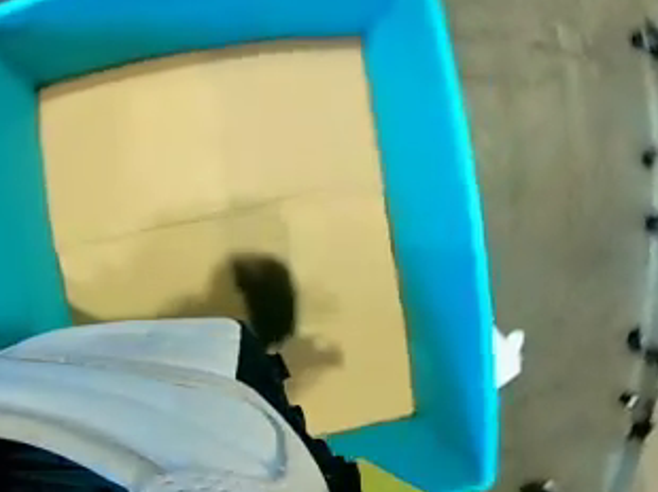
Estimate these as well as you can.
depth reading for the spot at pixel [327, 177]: 0.37 m
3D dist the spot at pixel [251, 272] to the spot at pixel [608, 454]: 1.89 m
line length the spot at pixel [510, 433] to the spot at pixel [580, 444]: 0.41 m
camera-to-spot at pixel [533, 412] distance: 1.37 m
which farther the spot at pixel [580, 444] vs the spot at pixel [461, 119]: the spot at pixel [580, 444]
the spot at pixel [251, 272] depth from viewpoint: 0.36 m
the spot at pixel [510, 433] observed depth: 1.35 m
